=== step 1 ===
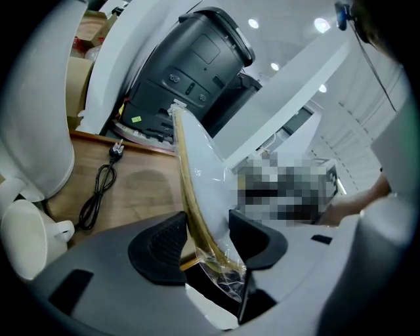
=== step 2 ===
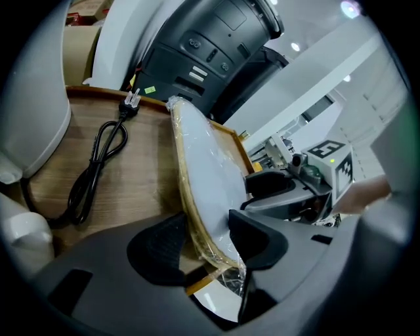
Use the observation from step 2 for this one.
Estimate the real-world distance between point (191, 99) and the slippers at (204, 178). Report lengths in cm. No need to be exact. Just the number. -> 68
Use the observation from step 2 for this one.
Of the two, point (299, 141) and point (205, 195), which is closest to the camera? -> point (205, 195)
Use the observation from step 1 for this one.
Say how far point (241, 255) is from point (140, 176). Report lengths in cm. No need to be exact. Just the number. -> 23
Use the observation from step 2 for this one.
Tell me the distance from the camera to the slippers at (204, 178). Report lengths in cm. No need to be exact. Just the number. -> 11
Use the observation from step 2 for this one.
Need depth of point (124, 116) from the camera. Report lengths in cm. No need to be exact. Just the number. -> 10
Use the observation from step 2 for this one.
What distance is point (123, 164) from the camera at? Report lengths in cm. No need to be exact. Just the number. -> 10
